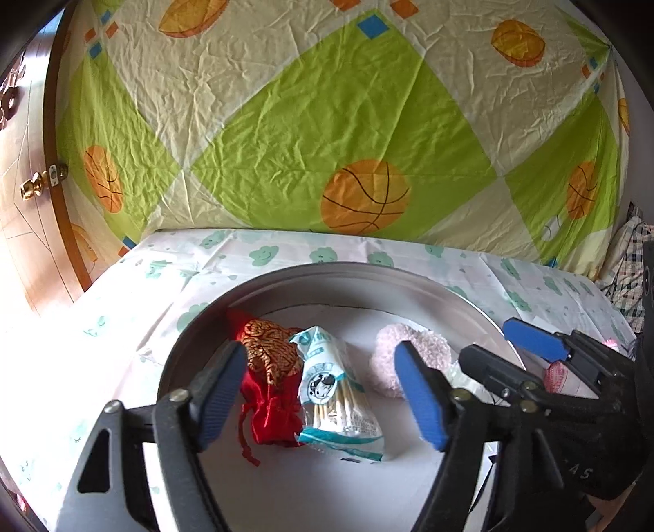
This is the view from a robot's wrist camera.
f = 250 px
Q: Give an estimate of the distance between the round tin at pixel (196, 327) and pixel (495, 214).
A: ~20.5 inches
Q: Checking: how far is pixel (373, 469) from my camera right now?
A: ~5.4 inches
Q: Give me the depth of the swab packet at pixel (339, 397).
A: ~5.9 inches
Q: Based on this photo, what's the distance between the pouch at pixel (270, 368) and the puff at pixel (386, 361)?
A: ~3.5 inches
